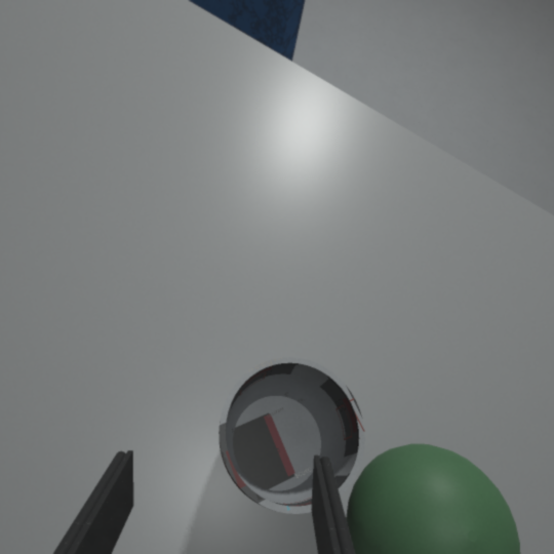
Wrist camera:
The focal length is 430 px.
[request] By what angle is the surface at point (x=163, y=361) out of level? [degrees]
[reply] 0°
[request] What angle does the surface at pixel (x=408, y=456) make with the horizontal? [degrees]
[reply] 63°
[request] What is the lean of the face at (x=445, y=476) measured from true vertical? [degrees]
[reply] 53°
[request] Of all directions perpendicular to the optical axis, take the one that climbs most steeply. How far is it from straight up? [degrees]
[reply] 61°
